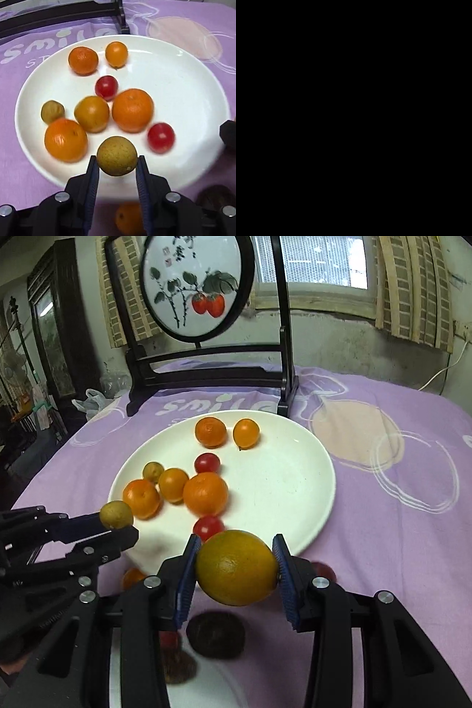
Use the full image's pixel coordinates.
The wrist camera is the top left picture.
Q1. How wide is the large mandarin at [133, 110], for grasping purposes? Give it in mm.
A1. 43

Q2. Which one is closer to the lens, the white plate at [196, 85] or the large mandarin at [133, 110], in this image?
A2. large mandarin

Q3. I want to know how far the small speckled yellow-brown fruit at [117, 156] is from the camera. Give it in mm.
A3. 105

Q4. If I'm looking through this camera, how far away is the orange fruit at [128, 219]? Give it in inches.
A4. 5.1

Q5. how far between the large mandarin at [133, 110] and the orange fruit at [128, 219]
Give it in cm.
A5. 10.3

